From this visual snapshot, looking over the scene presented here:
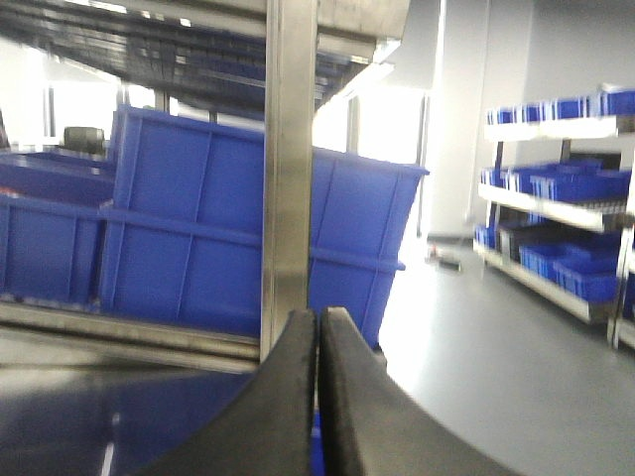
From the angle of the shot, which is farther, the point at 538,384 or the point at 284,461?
the point at 538,384

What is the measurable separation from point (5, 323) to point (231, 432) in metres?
0.783

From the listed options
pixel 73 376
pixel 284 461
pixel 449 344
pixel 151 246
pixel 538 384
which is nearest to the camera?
pixel 284 461

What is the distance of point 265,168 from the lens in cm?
64.8

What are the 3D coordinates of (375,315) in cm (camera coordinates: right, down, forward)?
(9.4, 15.0, 78.5)

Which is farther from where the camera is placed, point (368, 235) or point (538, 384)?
point (538, 384)

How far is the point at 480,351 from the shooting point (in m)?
2.854

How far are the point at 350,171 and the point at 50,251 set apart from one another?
1.605 feet

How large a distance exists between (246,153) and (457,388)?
2105 millimetres

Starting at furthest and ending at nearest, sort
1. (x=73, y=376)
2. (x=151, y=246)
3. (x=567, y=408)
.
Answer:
(x=567, y=408) → (x=151, y=246) → (x=73, y=376)

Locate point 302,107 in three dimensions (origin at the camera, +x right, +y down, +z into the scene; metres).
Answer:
(-0.018, -0.145, 0.618)

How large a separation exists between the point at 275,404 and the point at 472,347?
3051 mm

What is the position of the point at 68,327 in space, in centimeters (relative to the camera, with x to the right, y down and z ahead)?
(-35.7, 15.2, 71.3)

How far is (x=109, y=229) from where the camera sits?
735 mm

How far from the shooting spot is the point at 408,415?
2.85 inches

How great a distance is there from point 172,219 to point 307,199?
22.1 cm

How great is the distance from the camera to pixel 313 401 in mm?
80

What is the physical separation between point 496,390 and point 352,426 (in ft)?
8.701

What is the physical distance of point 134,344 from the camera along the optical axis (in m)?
0.724

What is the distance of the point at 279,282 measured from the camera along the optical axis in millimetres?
666

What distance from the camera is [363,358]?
9.3cm

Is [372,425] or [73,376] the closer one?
[372,425]

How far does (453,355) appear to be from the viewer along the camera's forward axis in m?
2.787
